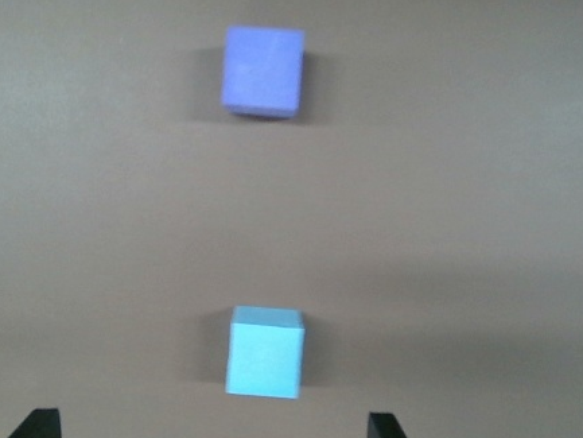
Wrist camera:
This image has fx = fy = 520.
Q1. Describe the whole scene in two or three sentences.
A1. Two blocks sit apart on a plain grey-brown surface, a darker blue-violet one near the top and a light blue one near the bottom. Soft shadows fall on both sides of each block. Two dark gripper tips show at the bottom edge.

Q2. So how far away from us is the blue block at (264, 353) in this picture? Use centimeters. Roughly is fine. Number only.
A2. 43

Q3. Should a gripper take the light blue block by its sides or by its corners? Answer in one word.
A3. Sides

Q4. If you stretched a string from the spot at (93, 198) straight to the blue block at (264, 353), how long would it be? Use centimeters. Roughly is fine. Number only.
A4. 21

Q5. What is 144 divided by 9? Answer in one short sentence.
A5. 144 divided by 9 is 16.

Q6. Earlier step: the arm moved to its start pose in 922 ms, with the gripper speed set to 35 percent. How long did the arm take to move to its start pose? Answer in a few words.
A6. 922 ms

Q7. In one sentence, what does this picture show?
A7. It shows a light blue block and a blue-violet block on a plain surface, with the dark tips of a gripper at the bottom edge.

